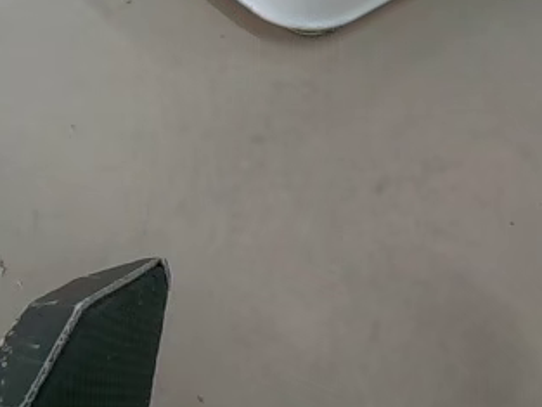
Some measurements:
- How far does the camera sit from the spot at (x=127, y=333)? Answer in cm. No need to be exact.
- 9 cm
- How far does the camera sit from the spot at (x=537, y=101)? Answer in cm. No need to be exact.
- 17 cm
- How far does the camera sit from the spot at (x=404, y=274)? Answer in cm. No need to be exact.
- 14 cm
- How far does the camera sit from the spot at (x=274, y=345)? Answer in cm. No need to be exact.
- 13 cm
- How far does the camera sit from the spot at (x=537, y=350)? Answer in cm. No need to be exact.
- 13 cm
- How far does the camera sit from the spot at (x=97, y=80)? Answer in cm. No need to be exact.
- 17 cm
